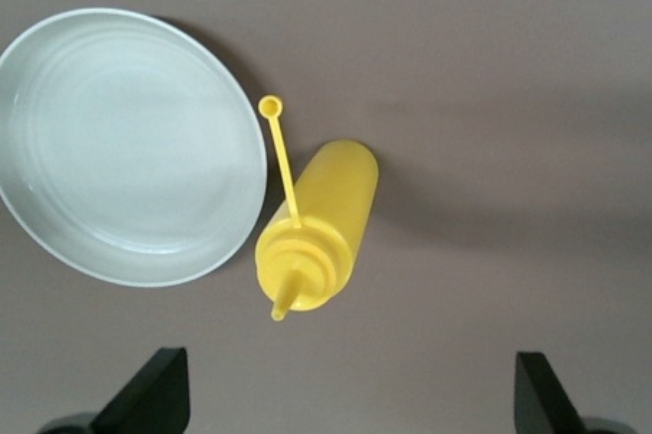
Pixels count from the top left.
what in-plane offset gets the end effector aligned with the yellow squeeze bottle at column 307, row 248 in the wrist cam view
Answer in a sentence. To line the gripper up with the yellow squeeze bottle at column 307, row 248, it should move 27 mm to the left and 9 mm up.
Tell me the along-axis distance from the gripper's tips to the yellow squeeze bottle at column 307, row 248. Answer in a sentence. Depth-wise, along the approach, the yellow squeeze bottle at column 307, row 248 lies in front of the fingers by 93 mm.
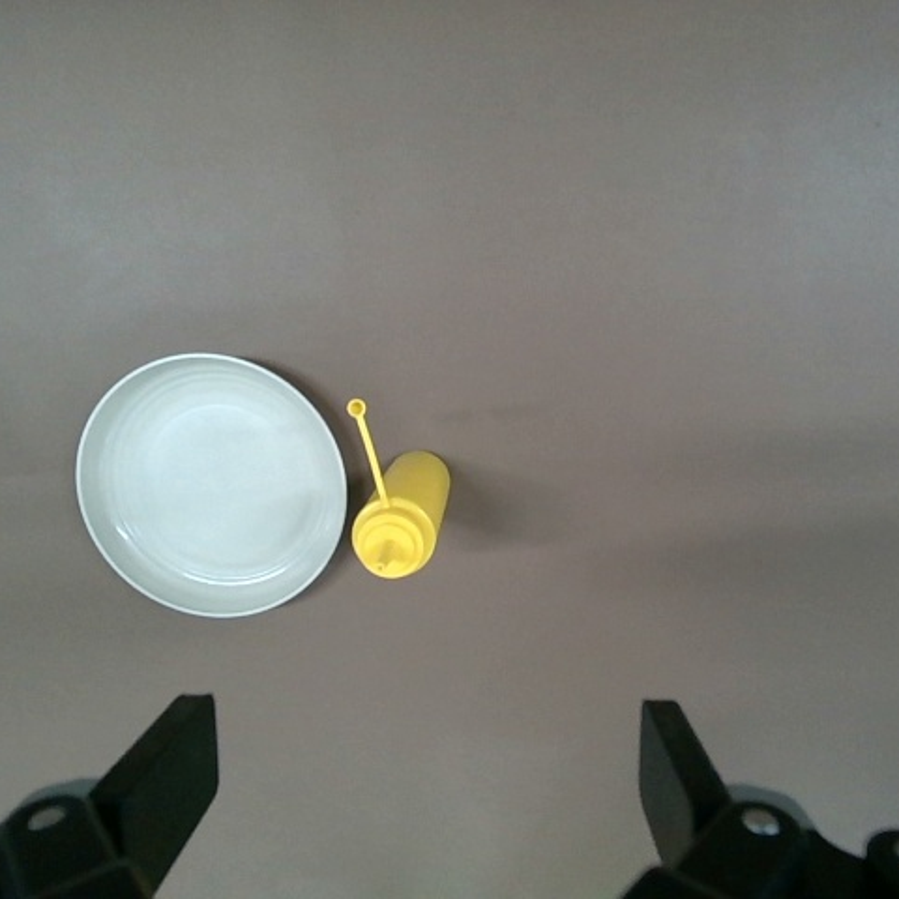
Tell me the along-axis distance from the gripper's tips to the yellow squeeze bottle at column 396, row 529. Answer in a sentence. Depth-wise, along the approach, the yellow squeeze bottle at column 396, row 529 lies in front of the fingers by 236 mm.
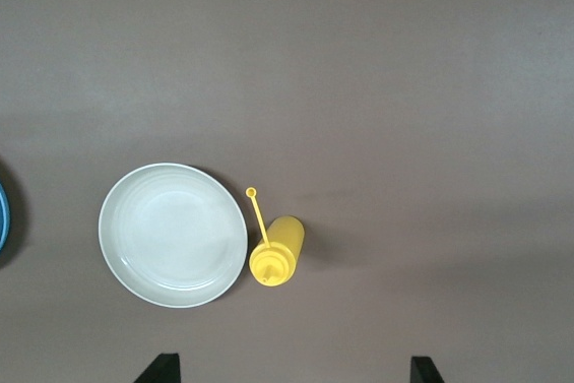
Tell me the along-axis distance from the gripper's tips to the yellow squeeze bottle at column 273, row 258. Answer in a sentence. Depth-wise, along the approach, the yellow squeeze bottle at column 273, row 258 lies in front of the fingers by 230 mm.
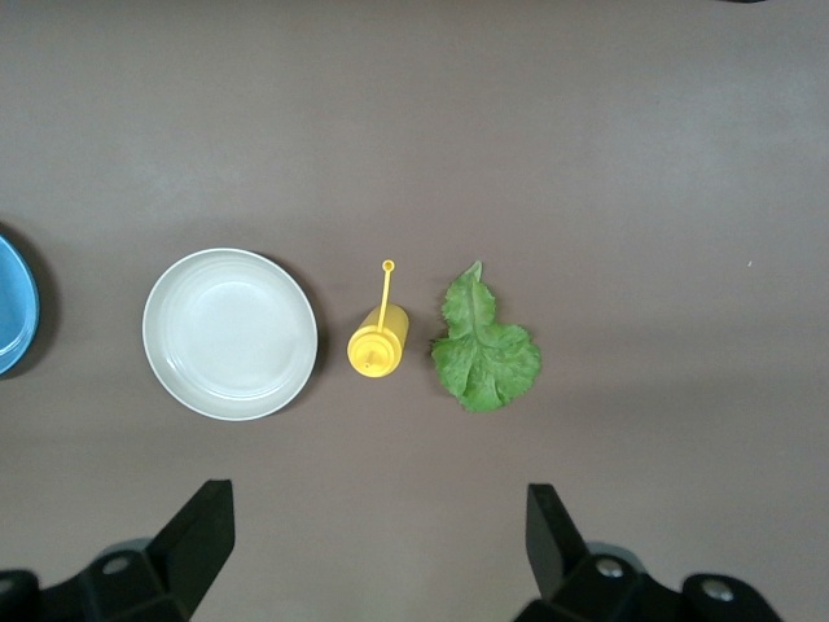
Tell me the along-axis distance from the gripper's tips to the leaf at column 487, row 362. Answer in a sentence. Depth-wise, along the approach, the leaf at column 487, row 362 lies in front of the fingers by 407 mm.
